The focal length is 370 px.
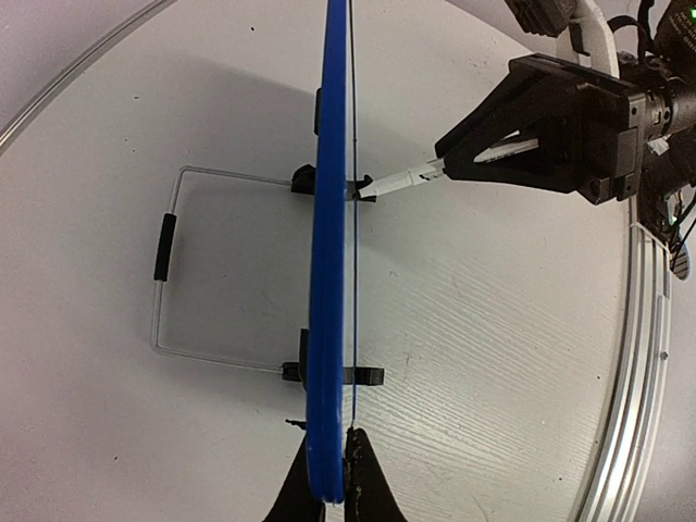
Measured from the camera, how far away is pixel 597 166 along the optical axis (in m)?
0.164

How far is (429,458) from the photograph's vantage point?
258 mm

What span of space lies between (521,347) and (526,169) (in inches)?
7.60

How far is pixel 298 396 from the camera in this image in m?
0.259

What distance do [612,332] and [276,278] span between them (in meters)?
0.371

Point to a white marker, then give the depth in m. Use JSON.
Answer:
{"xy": [408, 179], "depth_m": 0.194}

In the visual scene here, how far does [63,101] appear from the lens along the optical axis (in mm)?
308

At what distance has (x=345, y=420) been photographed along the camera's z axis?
0.259 metres

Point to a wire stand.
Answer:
(163, 261)

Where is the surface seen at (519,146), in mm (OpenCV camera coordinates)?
(102, -61, 187)

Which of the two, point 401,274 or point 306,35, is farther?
point 306,35

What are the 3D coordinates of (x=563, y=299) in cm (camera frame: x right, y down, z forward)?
(23.5, 4.7, 33.6)

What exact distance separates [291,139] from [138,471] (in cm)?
31.4

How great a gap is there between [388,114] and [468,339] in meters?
0.241

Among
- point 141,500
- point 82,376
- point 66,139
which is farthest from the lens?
point 66,139

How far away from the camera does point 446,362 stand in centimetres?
29.0

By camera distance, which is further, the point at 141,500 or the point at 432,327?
the point at 432,327

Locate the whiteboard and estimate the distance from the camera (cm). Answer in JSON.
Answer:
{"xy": [330, 218], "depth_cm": 6.4}

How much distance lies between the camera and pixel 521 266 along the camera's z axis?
0.339m

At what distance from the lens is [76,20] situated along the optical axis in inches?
13.98
